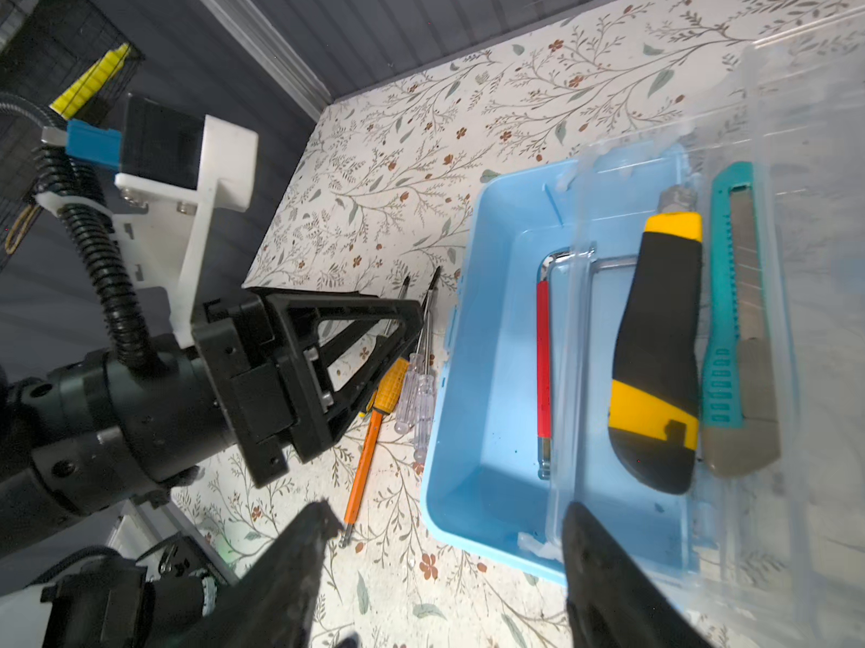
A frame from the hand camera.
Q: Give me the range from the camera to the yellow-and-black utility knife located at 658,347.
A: 185 millimetres
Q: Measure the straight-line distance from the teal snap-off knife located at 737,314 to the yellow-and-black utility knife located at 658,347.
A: 39 millimetres
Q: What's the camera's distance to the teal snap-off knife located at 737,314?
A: 178 millimetres
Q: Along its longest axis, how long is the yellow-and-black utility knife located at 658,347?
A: 142 millimetres
